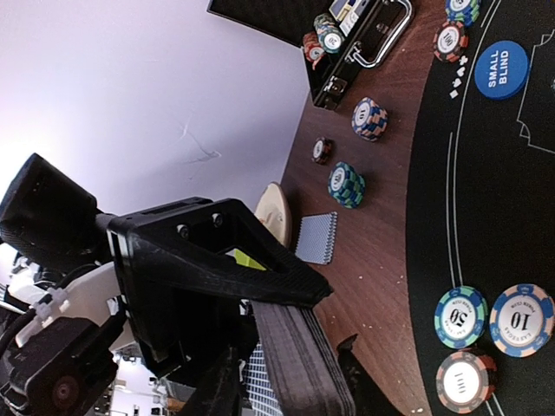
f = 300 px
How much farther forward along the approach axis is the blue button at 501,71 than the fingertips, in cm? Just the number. 11.6
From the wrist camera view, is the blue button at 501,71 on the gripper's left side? no
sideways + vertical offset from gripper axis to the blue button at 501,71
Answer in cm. right: 15.3; up: 11.3
